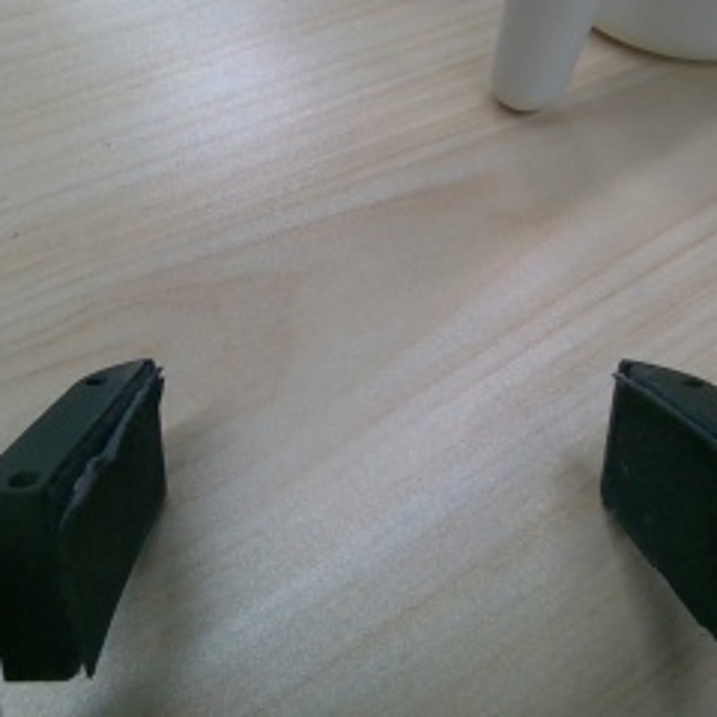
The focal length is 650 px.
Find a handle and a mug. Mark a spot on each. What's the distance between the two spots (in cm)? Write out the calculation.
Handle: at (527, 76), depth ≈ 14.1 cm
Mug: at (712, 31), depth ≈ 15.0 cm
Offset across the image ≈ 4.9 cm
Depth offset = 15.0 - 14.1 = 0.9 cm
Total distance = √(offset across the image² + depth offset²) = √(4.9² + 0.9²) = 5.0 cm
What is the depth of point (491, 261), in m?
0.129
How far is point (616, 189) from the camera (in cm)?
13.9
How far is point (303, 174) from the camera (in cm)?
14.0
